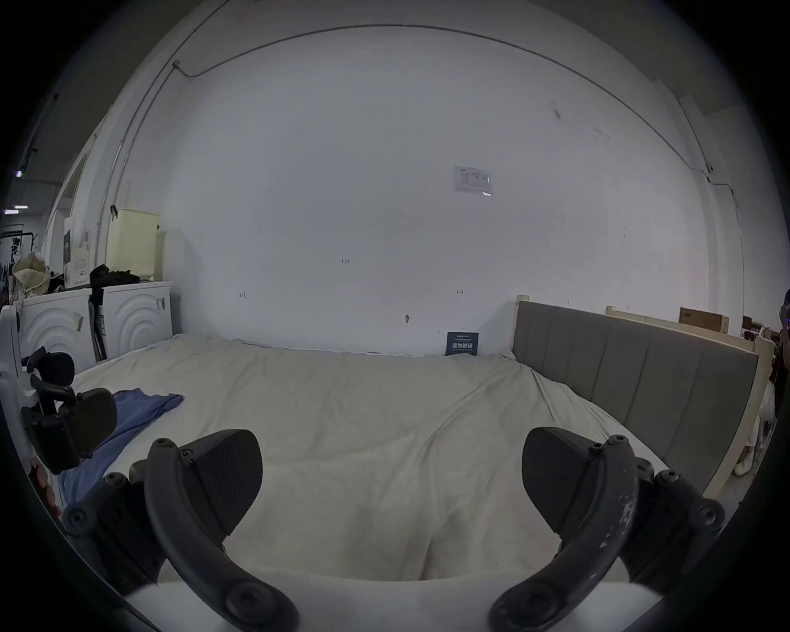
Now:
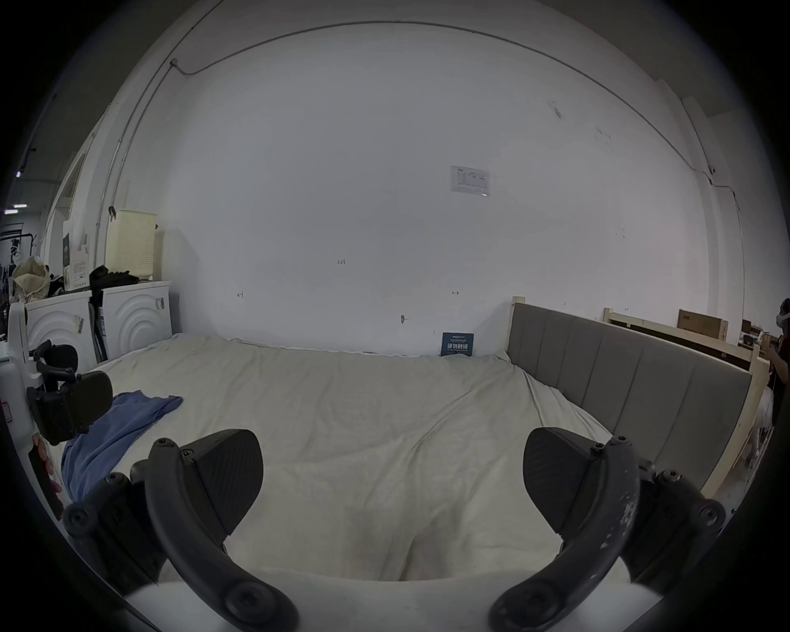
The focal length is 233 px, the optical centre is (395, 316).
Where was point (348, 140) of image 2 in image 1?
[351, 141]
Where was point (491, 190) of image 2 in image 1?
[493, 190]
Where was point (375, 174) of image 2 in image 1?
[378, 174]
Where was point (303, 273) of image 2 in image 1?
[306, 273]
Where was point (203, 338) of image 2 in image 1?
[204, 338]
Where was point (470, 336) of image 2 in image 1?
[475, 335]
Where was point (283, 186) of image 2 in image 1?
[286, 186]
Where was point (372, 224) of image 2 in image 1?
[376, 224]
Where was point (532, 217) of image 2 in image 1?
[534, 217]
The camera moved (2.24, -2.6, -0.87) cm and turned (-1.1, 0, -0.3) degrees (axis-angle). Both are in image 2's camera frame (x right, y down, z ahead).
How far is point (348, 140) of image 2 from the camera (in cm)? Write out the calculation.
Match in image 1: (351, 141)
Lens distortion: too large to triangulate
Depth by eye ≈ 107.2 cm
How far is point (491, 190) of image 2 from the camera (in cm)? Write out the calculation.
Match in image 1: (493, 190)
Lens distortion: too large to triangulate
Depth by eye ≈ 112.0 cm
